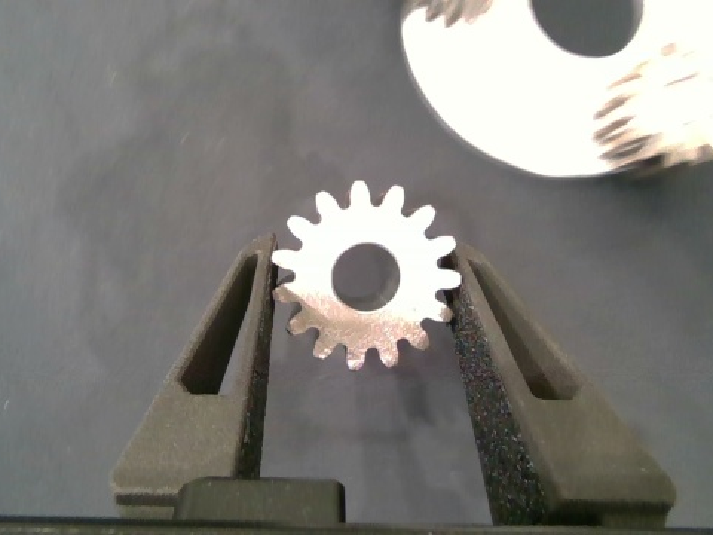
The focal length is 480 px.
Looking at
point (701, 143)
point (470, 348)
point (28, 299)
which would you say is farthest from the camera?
point (28, 299)

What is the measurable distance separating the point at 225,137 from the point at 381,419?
0.453 ft

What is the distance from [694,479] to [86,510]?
0.839 ft

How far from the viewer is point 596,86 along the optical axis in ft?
0.678

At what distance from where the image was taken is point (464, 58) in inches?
8.02

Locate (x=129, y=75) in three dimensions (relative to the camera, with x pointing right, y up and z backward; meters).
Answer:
(-0.100, 0.085, -0.205)

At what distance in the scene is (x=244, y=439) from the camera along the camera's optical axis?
0.228 ft

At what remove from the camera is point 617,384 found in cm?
20.8

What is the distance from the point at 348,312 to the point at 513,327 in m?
0.035

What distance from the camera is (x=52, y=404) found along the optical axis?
0.201 meters

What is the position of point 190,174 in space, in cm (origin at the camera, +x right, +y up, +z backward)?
(-7.2, 4.0, -20.4)

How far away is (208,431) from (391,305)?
0.052m

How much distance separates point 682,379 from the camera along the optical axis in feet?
0.682

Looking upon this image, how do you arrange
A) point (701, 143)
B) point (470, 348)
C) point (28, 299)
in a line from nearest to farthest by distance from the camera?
point (470, 348)
point (701, 143)
point (28, 299)

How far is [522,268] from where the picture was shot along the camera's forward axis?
20.8cm

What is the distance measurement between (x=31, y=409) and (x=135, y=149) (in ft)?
0.405

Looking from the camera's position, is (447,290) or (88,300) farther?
(88,300)

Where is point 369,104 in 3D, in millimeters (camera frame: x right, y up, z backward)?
(5, 70, -207)

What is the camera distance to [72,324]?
202 millimetres

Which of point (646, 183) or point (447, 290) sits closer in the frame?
point (447, 290)

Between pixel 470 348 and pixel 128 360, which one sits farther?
pixel 128 360

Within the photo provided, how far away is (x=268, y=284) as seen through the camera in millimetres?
103

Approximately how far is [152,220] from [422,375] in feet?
0.439
